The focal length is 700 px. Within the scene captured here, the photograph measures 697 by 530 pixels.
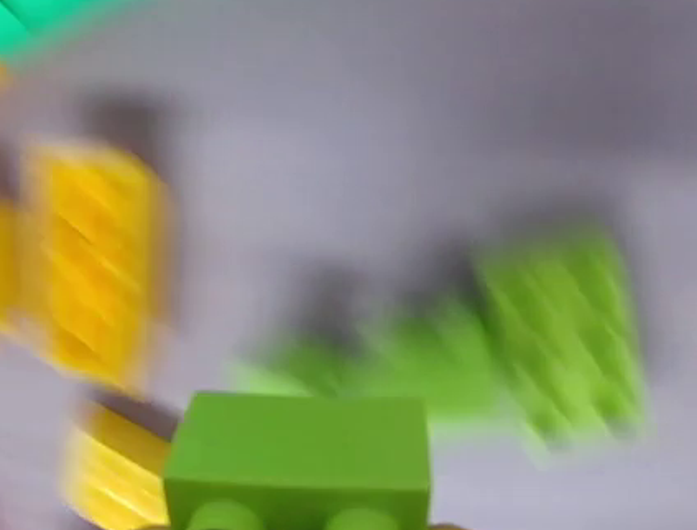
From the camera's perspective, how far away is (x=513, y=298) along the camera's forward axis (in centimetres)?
15.4

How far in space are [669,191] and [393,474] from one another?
0.390 ft

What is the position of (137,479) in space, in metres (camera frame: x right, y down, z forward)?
(-0.062, 0.065, 0.195)

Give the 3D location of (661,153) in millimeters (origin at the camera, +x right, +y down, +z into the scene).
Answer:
(77, -26, 155)

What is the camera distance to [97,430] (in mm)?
203

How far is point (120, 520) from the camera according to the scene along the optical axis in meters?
0.200

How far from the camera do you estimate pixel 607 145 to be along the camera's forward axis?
0.159m

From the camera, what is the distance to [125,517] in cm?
19.9

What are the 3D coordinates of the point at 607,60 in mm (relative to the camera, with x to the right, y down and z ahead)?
(63, -48, 154)

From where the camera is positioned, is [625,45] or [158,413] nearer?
[625,45]

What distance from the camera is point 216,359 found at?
0.659 feet

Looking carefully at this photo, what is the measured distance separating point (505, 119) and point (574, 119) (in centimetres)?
1.7

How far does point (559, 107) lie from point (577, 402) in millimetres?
70

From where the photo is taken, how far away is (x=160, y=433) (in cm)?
21.2

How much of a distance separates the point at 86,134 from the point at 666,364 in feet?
0.587

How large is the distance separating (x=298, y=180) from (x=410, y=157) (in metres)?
0.031

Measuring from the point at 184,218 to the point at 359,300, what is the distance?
55 mm

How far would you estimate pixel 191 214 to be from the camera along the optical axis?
0.194m

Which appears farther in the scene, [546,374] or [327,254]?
[327,254]

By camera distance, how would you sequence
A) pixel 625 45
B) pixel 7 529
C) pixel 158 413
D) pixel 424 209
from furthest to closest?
pixel 7 529
pixel 158 413
pixel 424 209
pixel 625 45

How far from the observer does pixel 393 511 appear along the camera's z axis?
0.072 meters

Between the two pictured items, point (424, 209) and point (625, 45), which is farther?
point (424, 209)

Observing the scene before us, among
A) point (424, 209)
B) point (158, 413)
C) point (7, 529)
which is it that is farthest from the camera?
point (7, 529)
